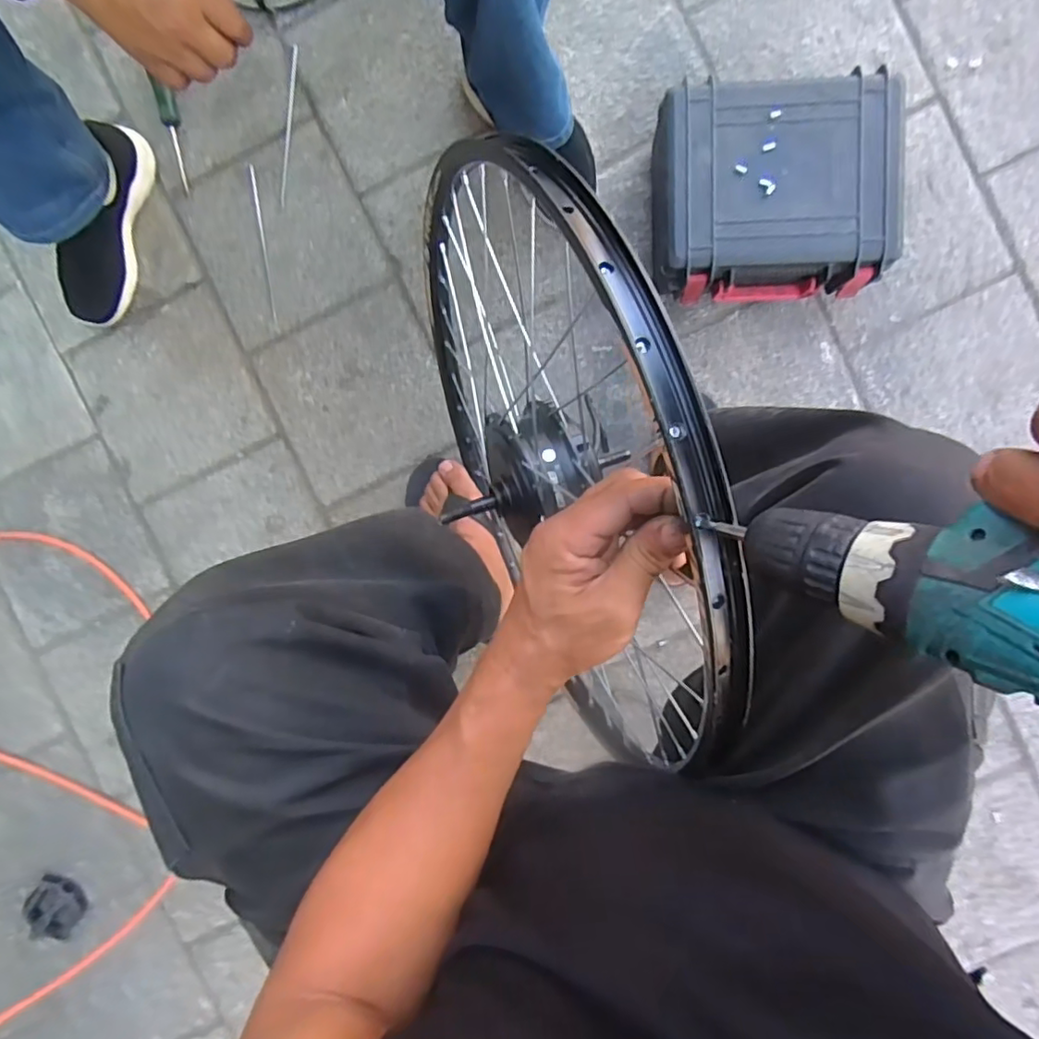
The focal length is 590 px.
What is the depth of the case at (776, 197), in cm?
72.0
